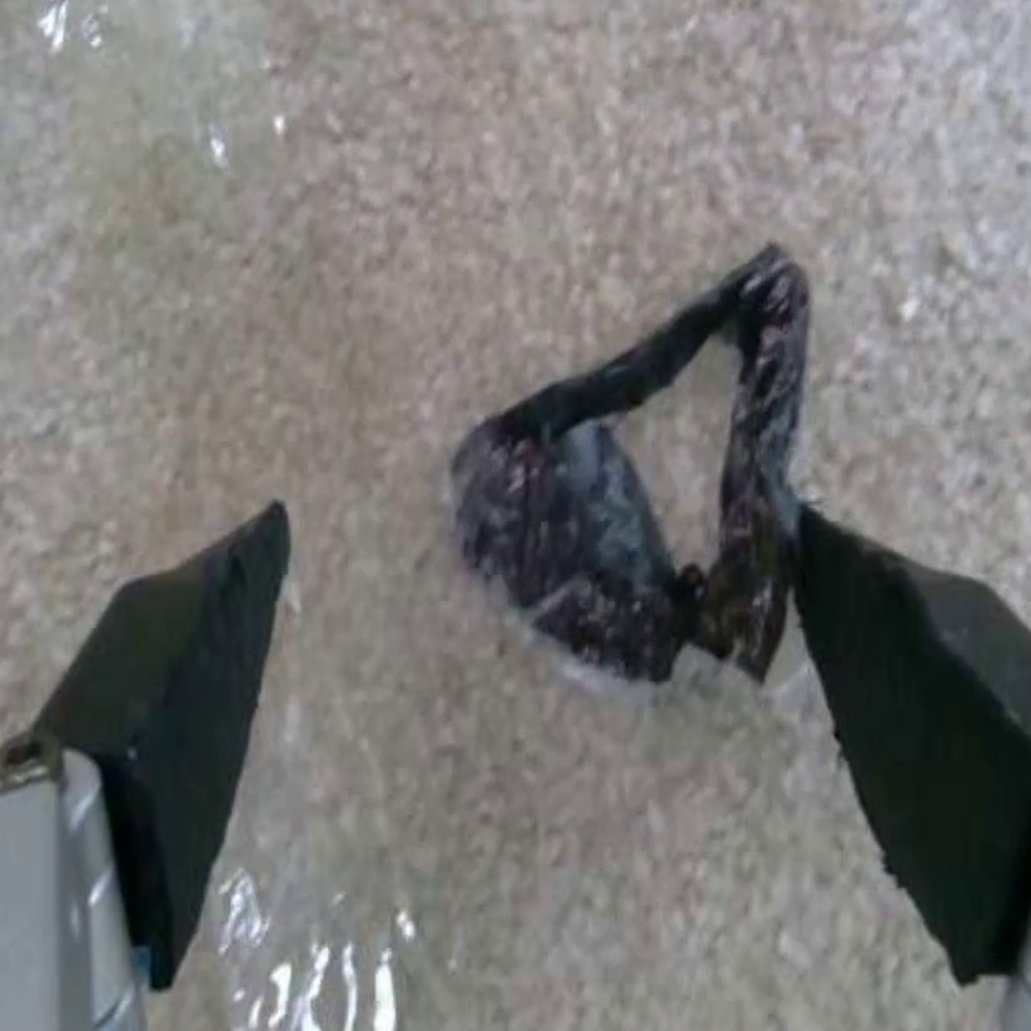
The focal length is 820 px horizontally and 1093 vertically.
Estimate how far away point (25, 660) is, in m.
0.143
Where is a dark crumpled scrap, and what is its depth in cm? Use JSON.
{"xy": [628, 518], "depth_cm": 13.0}
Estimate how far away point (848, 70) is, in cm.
13.6
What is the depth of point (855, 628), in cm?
10.8
